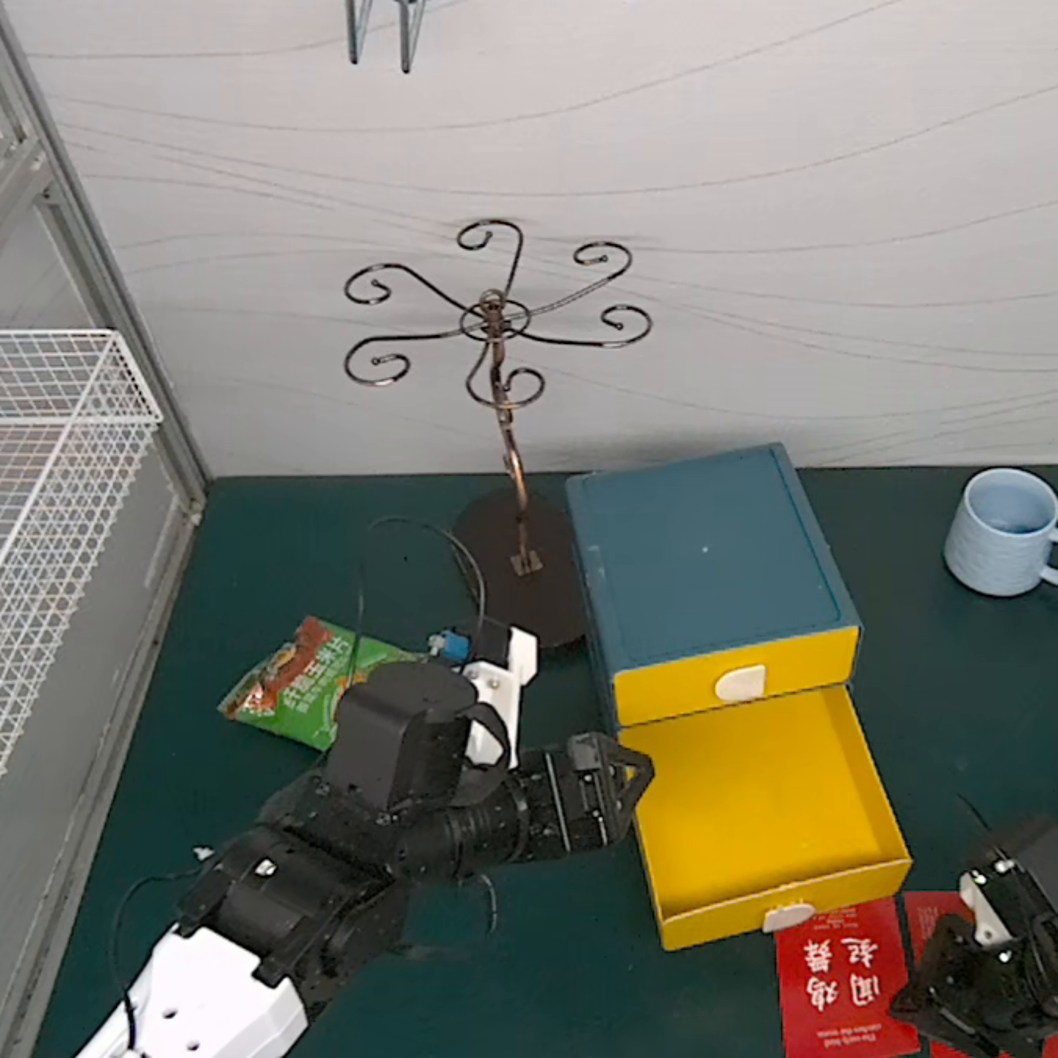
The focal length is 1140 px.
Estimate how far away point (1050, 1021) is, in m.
0.727
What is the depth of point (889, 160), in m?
0.984
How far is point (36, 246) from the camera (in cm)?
98.7
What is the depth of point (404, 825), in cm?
56.1
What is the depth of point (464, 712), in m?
0.579
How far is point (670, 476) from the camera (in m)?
0.928
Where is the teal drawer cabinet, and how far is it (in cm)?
(717, 554), 87.9 cm
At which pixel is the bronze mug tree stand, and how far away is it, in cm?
(503, 542), 108.1 cm
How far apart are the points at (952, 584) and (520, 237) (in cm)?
53.7
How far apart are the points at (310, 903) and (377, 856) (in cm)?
4.9
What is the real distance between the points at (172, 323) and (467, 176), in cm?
33.5
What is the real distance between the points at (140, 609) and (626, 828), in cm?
74.0
